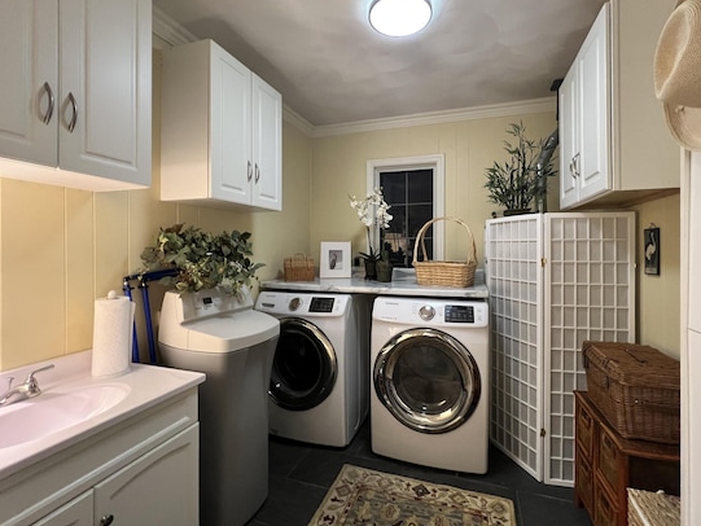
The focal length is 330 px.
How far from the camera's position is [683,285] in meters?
0.74

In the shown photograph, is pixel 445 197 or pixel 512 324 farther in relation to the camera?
pixel 445 197

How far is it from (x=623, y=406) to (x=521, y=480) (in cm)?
94

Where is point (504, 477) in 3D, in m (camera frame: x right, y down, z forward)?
(0.91, 1.25, 1.91)

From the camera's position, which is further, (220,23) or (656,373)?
(220,23)

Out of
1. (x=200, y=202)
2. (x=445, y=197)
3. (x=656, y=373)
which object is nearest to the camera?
(x=656, y=373)

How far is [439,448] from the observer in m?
1.97

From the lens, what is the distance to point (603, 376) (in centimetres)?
142

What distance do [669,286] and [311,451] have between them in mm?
2207

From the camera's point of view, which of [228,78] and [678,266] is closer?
[678,266]

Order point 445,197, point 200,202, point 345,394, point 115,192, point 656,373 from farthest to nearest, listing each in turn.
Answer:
point 445,197, point 345,394, point 200,202, point 115,192, point 656,373

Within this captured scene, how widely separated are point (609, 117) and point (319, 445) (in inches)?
95.3

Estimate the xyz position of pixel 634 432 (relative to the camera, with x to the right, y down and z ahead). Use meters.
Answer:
(1.12, 0.66, 1.25)

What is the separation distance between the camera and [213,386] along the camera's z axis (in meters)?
1.49

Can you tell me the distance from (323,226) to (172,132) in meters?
1.67

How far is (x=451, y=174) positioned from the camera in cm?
277

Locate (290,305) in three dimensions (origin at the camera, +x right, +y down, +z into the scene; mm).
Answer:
(-396, 282, 2277)

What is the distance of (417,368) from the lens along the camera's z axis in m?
2.08

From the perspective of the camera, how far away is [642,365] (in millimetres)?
1304

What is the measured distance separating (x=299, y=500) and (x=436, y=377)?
99 centimetres

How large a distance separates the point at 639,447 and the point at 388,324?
4.07 feet

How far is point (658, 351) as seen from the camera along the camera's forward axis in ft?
4.80

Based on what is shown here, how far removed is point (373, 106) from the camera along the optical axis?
266cm
